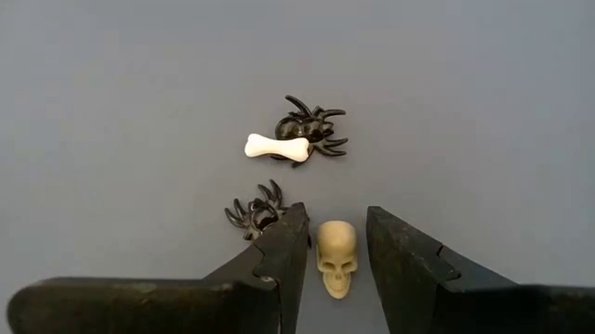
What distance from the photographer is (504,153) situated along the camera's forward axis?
4.61 inches

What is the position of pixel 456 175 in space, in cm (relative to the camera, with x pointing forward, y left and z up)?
(11.5, -6.0, -0.2)

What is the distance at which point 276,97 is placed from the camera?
12.7 cm

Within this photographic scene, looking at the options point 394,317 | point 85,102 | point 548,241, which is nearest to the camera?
point 394,317

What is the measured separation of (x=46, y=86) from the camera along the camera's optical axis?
13.2 cm

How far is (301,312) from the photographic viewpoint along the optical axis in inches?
4.06

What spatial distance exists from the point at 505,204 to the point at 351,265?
0.063 meters

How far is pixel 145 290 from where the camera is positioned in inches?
1.38

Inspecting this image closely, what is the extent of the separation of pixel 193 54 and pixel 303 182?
7.7 cm

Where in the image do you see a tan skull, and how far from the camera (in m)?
(337,257), 0.101 m

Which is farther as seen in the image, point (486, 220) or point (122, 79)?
point (122, 79)

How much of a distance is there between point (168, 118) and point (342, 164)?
75mm

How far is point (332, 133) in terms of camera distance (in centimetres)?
11.9

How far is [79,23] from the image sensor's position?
0.142 metres

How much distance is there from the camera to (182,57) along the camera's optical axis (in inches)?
5.29

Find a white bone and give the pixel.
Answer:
(277, 148)

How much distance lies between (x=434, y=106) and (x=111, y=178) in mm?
134

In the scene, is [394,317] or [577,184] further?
[577,184]

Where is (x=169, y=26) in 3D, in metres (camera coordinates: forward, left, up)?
(0.139, 0.061, 0.067)
